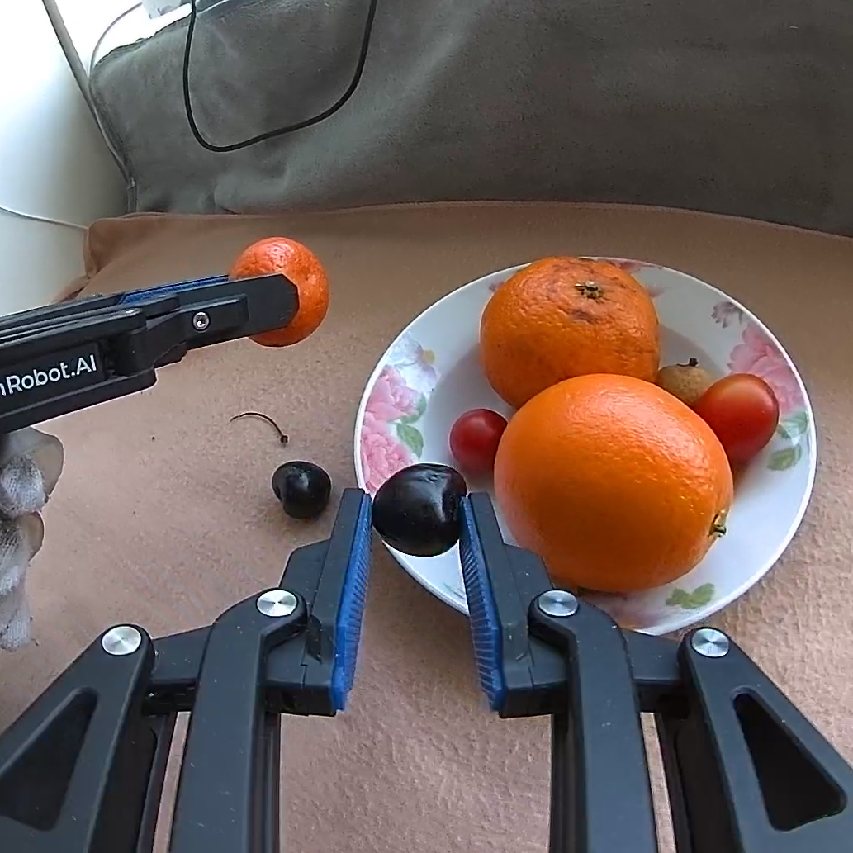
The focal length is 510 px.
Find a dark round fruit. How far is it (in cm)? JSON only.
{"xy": [416, 506], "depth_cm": 11.7}
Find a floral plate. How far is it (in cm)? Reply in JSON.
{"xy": [426, 380], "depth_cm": 22.2}
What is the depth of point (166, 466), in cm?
25.2
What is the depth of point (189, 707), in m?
0.06
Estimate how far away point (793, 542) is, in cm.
14.2
